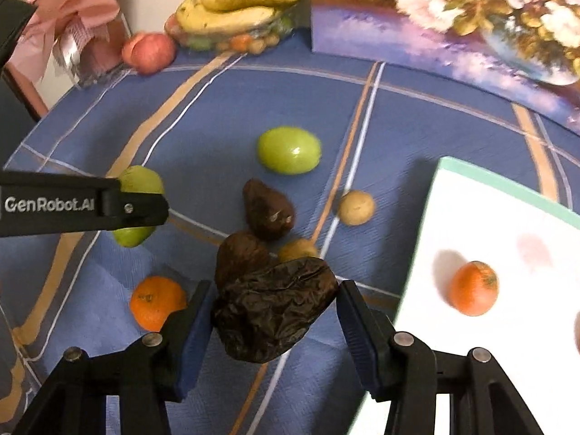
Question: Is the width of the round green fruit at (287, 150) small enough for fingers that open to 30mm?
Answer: nope

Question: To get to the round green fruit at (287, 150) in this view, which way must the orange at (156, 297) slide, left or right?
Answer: right

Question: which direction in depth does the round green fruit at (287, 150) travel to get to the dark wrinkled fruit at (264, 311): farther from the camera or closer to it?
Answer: closer

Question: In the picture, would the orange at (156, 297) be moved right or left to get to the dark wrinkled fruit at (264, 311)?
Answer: right

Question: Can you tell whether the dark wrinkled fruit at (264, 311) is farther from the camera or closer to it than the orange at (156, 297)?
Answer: closer

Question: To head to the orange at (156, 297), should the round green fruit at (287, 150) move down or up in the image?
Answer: down

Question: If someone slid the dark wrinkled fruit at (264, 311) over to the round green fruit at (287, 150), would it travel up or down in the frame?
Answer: up

